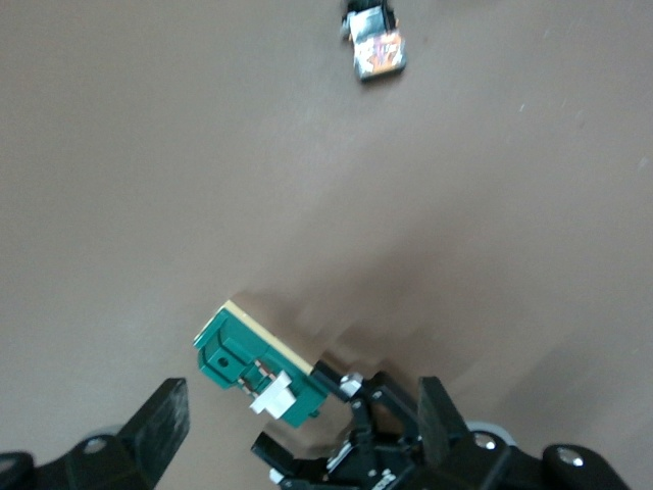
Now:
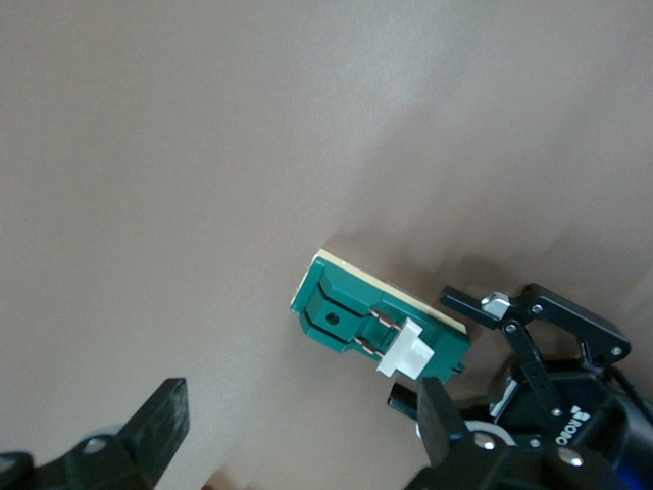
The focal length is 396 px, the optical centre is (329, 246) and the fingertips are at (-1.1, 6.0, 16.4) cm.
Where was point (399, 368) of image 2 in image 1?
[267, 407]
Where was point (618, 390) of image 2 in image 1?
[418, 463]
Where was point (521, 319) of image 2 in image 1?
[366, 399]
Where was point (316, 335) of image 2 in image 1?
[208, 372]
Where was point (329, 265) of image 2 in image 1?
[230, 318]
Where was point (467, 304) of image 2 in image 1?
[330, 379]
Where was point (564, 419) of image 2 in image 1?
[376, 478]
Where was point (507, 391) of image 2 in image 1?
[343, 450]
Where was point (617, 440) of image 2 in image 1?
out of view
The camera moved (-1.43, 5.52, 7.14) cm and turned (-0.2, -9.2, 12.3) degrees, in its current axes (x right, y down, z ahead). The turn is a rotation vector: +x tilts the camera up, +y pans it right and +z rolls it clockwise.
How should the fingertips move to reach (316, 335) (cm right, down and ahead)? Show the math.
In image 1: (208, 372)
Lens distortion: small
Corrected for the turn = (208, 372) rotated by (0.2, 9.2, -12.3) degrees = (303, 382)
Disparity in y = 382 − 335 = 47 px
Pixels from centre = 382 − 246 = 136 px
Depth = (focal length × move down − pixels from centre × move ahead) ÷ disparity = (396 × 5.52 − 136 × 7.14) ÷ 47 = (2185.92 − 971.04) ÷ 47 = 1214.88 ÷ 47 = 25.8 cm
Right of the camera = (x − centre x) × depth ÷ focal length = (316 − 329) × 25.8 ÷ 396 = -0.8 cm
Down from the camera = (y − centre y) × depth ÷ focal length = (335 − 246) × 25.8 ÷ 396 = 5.8 cm
From the fingertips = (right, down, depth) − fingertips = (-0.8, 5.8, 25.8) − (-1.1, 6.0, 16.4) = (0.3, -0.2, 9.4) cm
Would closing now pinch that exact spot? no
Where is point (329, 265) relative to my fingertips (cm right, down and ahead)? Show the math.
In image 1: (230, 318)
Lens distortion: small
Corrected for the turn = (230, 318) rotated by (0.2, 9.2, -12.3) degrees = (312, 327)
Disparity in y = 327 − 265 = 62 px
Pixels from centre = 327 − 246 = 81 px
Depth = (focal length × move down − pixels from centre × move ahead) ÷ disparity = (396 × 5.52 − 81 × 7.14) ÷ 62 = (2185.92 − 578.34) ÷ 62 = 1607.58 ÷ 62 = 25.9 cm
Right of the camera = (x − centre x) × depth ÷ focal length = (329 − 329) × 25.9 ÷ 396 = 0.0 cm
Down from the camera = (y − centre y) × depth ÷ focal length = (265 − 246) × 25.9 ÷ 396 = 1.2 cm
From the fingertips = (right, down, depth) − fingertips = (0.0, 1.2, 25.9) − (-1.1, 6.0, 16.4) = (1.1, -4.8, 9.5) cm
Would closing now pinch that exact spot? no
